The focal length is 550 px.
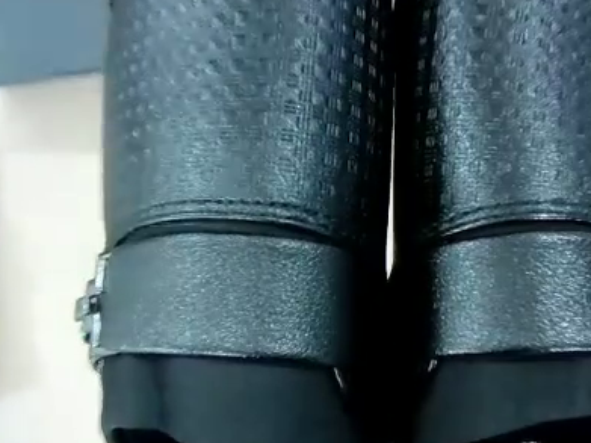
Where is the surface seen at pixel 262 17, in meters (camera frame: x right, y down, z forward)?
(-0.007, -0.038, 0.099)

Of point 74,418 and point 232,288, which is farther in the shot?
point 74,418

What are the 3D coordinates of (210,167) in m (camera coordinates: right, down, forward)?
(-0.016, -0.010, 0.099)

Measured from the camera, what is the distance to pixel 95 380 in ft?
1.51

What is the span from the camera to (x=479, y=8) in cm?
9.7

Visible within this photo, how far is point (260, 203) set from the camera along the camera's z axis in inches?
3.84

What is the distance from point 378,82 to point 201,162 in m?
0.04

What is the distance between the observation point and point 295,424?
0.09 m

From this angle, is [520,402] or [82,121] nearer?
[520,402]

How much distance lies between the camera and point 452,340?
92 millimetres

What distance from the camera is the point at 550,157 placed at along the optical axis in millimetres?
90

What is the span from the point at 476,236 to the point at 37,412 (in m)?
0.53

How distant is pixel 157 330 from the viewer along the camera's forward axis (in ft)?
0.32

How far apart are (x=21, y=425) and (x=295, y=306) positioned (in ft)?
1.75

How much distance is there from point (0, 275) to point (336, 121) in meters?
0.50

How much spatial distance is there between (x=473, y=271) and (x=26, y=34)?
16.16 inches

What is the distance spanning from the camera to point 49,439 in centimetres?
48.5

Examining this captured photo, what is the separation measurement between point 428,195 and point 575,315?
3.6 centimetres

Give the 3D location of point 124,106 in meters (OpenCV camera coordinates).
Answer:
(-0.036, -0.023, 0.108)

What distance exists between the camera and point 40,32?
377 millimetres

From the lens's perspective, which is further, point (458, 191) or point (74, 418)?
point (74, 418)
